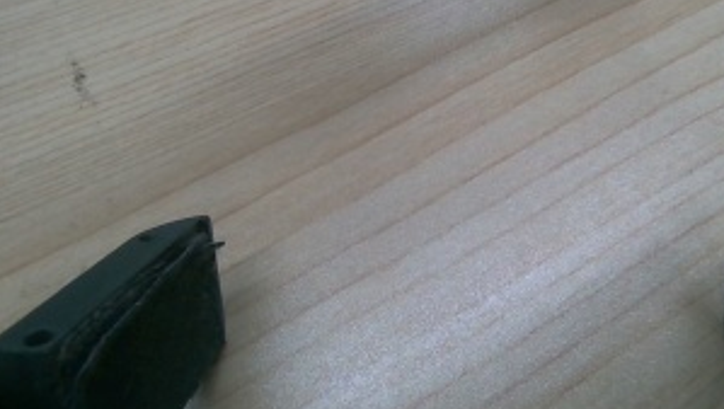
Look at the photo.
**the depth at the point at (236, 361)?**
About 0.097m.

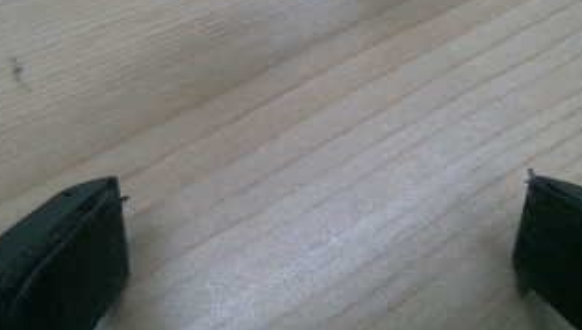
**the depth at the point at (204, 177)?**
About 0.106m.

